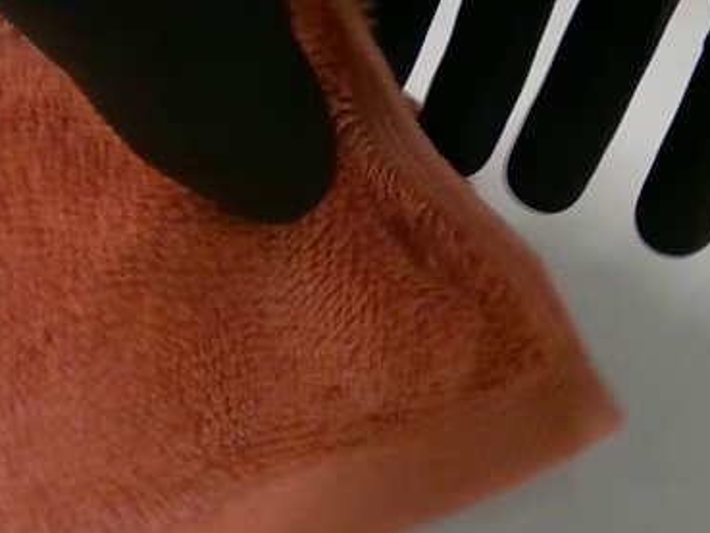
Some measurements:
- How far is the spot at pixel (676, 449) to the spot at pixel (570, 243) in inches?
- 2.7 inches
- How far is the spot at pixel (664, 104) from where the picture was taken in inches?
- 11.7 inches
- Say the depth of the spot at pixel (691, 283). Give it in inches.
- 8.1 inches
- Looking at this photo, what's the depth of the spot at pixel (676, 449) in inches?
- 6.6 inches
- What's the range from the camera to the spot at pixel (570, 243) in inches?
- 8.5 inches
